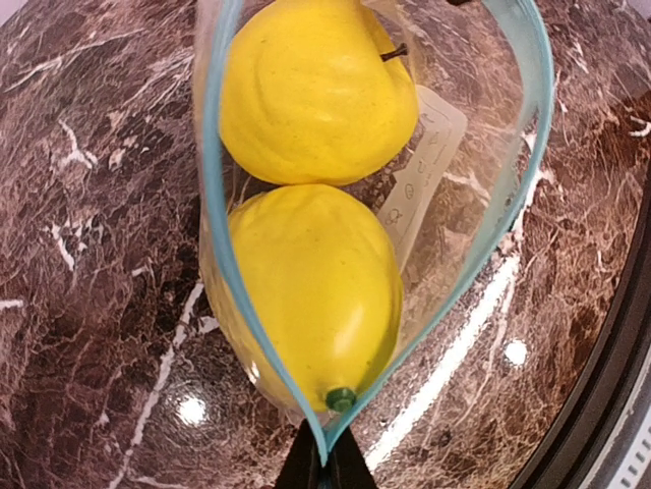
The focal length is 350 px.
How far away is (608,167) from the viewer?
8.05 inches

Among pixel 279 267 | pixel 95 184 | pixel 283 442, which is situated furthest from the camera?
pixel 95 184

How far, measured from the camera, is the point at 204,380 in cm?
17.3

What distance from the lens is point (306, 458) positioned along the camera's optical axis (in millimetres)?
69

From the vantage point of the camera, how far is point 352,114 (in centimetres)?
9.8

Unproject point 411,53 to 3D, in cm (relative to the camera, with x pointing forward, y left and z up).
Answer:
(22.5, -7.0, 14.2)

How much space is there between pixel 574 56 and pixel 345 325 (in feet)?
1.125

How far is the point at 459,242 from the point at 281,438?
14.7cm

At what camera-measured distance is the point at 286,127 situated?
98mm

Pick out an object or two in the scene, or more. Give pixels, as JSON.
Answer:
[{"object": "small clear plastic zip-top bag", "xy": [453, 239]}]

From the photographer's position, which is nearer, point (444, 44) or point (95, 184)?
point (95, 184)

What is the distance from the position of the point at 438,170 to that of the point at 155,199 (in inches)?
6.88

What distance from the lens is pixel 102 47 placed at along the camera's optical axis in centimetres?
23.3

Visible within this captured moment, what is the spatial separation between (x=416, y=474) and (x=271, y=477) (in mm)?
80

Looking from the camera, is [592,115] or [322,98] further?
[592,115]

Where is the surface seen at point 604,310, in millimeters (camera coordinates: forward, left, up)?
(178, -196, -44)

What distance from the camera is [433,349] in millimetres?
176

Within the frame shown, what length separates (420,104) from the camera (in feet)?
0.697
